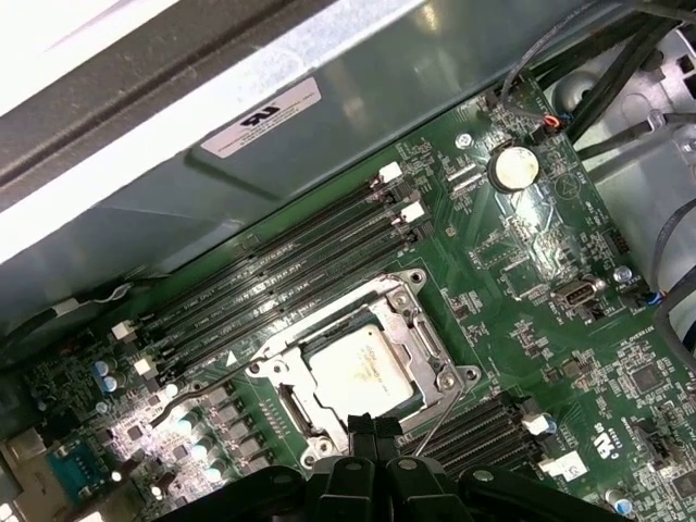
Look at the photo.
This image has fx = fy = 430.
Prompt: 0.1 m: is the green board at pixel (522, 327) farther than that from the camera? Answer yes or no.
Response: yes

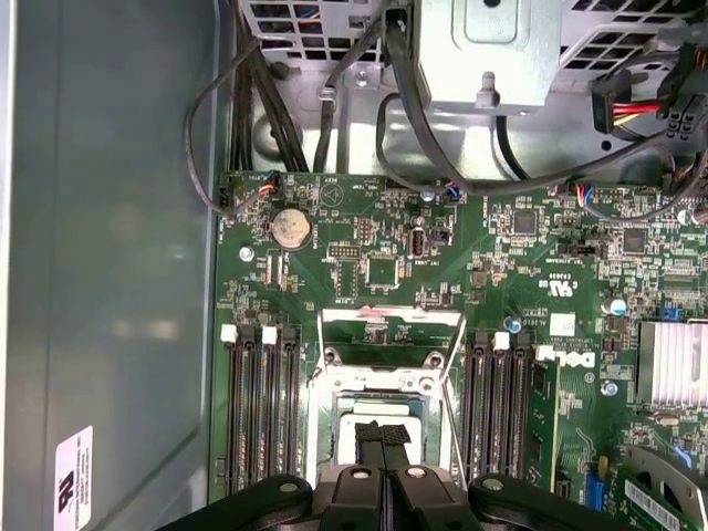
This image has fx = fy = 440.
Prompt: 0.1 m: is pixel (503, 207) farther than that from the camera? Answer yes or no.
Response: yes

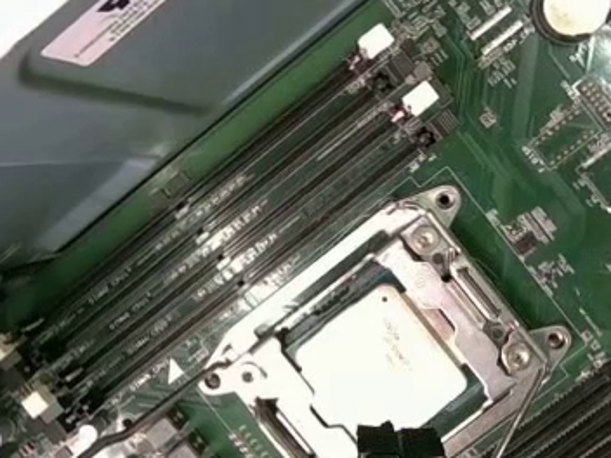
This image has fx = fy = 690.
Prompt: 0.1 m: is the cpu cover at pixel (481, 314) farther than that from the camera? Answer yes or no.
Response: yes

